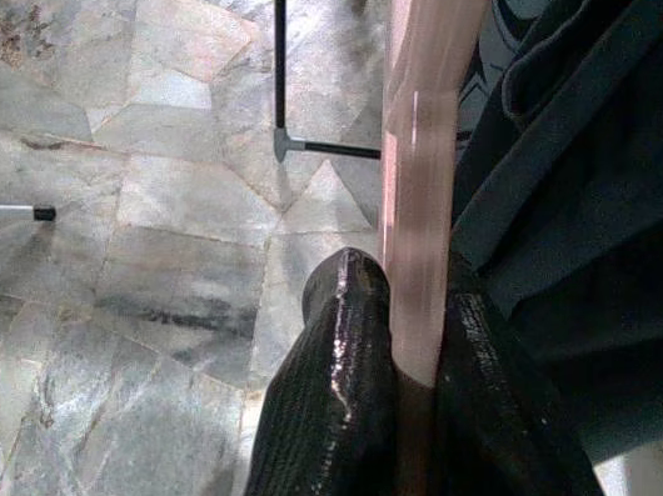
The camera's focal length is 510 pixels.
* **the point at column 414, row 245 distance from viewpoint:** 63 millimetres
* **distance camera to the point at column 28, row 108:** 992 millimetres
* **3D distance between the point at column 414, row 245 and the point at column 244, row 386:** 744 millimetres
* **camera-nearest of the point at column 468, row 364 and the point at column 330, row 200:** the point at column 468, row 364
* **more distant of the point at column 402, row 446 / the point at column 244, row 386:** the point at column 244, row 386
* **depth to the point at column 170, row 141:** 959 millimetres
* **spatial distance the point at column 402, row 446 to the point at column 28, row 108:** 1137 millimetres
